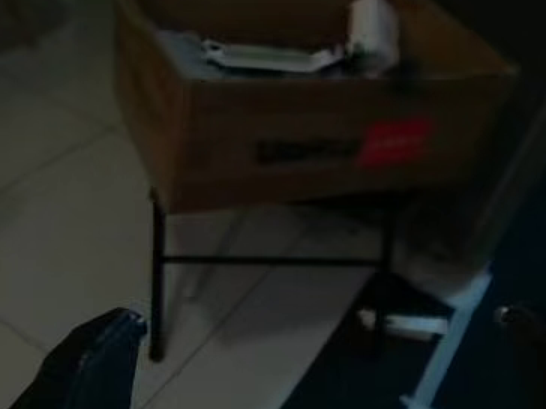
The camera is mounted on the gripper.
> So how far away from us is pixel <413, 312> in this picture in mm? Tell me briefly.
Roughly 1152 mm from the viewpoint.
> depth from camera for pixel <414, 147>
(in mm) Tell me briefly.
Roughly 782 mm.
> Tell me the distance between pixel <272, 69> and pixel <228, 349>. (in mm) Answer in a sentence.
It comes to 481 mm.
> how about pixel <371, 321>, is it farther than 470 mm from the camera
yes
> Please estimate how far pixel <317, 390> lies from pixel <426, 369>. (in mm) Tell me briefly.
Best guess: 209 mm.
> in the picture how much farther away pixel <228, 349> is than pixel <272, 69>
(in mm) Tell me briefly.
233 mm more distance.
